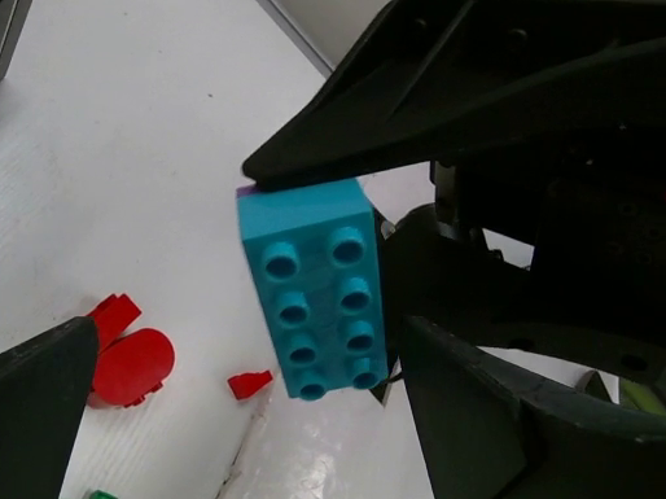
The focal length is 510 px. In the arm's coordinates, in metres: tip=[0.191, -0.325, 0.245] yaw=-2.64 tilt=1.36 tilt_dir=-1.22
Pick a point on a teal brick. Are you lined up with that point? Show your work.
Teal brick: at (312, 284)
Where the gripper would land, going straight down: (244, 326)
Offset right in the image ≈ -0.003 m
Offset up in the image ≈ 0.001 m
Image right, in the arm's axes = (cos(yaw), sin(yaw)) = (cos(-2.64), sin(-2.64)) = (-0.877, -0.481)
Image up, in the arm's axes = (-sin(yaw), cos(yaw)) = (0.481, -0.877)
Move = offset right × image right + offset up × image up = -0.003 × (-0.877, -0.481) + 0.001 × (0.481, -0.877) = (0.003, 0.001) m
New position = tip + move = (0.191, -0.325) + (0.003, 0.001) = (0.194, -0.324) m
Length of the move = √(0.003² + 0.001²) = 0.003 m
Lined up (within 0.02 m)? 0.003 < 0.02, so yes
